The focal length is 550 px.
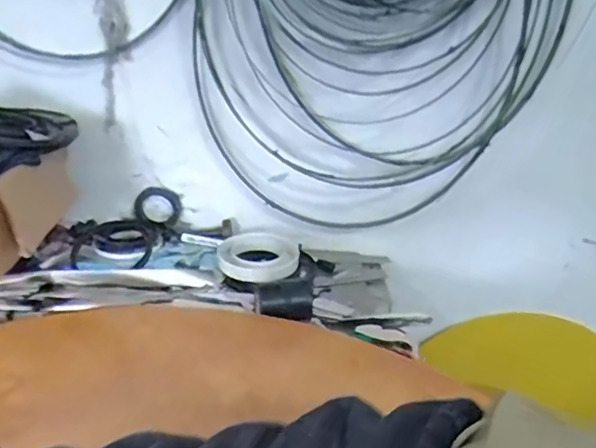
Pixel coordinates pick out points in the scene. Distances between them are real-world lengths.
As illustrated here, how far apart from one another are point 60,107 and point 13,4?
0.563 ft

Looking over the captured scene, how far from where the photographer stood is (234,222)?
3.494 feet

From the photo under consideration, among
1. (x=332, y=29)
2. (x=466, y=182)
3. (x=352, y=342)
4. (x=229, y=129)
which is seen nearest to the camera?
(x=352, y=342)

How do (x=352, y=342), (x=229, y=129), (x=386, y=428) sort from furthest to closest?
(x=229, y=129) → (x=352, y=342) → (x=386, y=428)

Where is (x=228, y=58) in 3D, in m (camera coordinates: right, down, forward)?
(-0.114, -0.270, 0.901)

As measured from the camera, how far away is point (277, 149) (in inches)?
39.54

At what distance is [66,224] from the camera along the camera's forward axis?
1.020m

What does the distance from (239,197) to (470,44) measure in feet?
1.559

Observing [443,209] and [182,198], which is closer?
[182,198]

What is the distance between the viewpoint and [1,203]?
2.293 ft

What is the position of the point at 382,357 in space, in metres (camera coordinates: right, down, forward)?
(0.104, 0.164, 0.680)

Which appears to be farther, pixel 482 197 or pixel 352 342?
pixel 482 197

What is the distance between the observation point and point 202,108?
94.1 centimetres

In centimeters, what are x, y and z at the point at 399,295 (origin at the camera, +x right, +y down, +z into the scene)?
(25.3, 17.9, 137.8)

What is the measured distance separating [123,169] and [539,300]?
39.34 inches

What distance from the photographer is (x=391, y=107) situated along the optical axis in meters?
1.108

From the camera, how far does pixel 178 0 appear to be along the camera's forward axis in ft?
2.794

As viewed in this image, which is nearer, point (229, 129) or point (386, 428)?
point (386, 428)

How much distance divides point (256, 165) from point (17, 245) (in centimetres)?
43.3

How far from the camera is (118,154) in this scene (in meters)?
0.999

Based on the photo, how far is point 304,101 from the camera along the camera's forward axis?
947 millimetres

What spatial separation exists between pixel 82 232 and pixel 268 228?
336mm

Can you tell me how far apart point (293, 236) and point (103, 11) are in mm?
509
